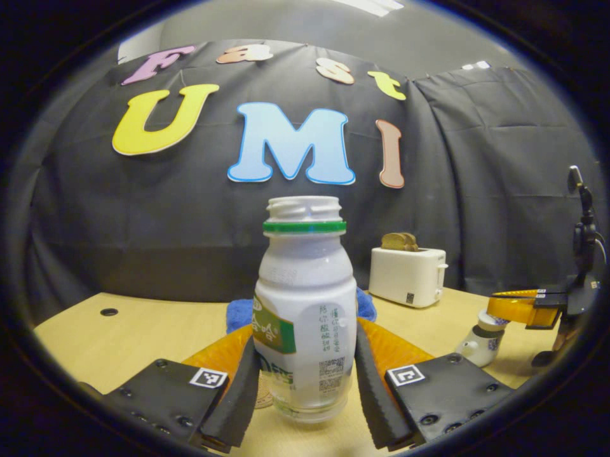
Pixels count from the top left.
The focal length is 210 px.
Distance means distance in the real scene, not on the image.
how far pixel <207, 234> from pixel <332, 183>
Roughly 14.9 inches.
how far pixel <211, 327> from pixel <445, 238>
Roughly 34.6 inches.
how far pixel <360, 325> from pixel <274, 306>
Roughly 2.7 inches.
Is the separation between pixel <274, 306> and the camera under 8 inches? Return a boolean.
True
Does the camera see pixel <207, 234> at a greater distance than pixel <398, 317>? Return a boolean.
True
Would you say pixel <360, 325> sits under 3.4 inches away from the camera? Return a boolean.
False
